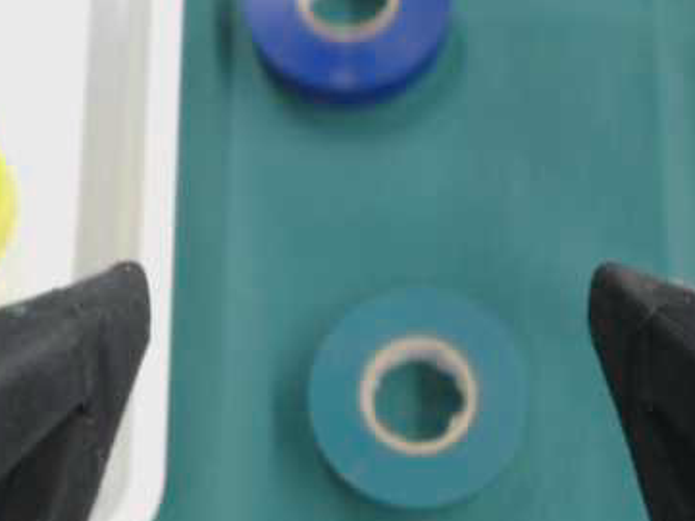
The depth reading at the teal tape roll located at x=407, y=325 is 0.404 m.
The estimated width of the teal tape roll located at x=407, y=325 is 0.070 m.
